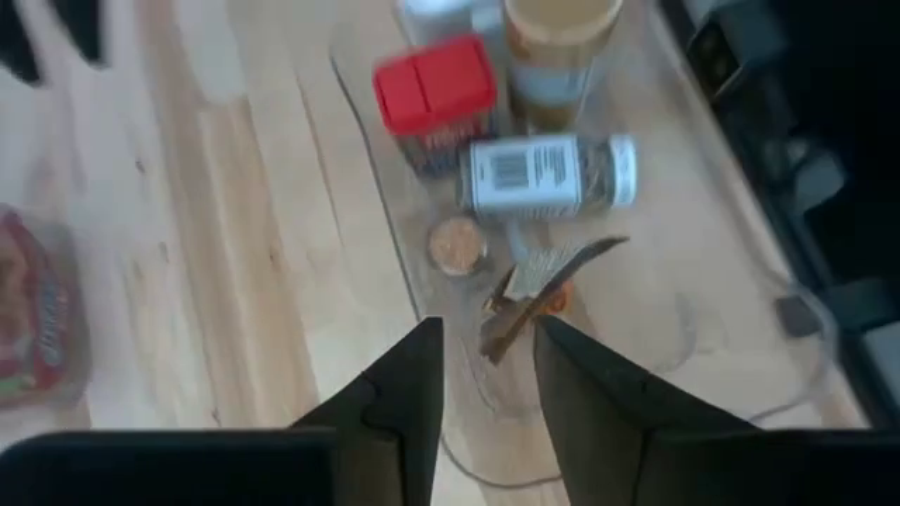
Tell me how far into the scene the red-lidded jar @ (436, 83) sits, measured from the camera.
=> 251 millimeters
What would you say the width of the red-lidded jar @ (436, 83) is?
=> 63 millimeters
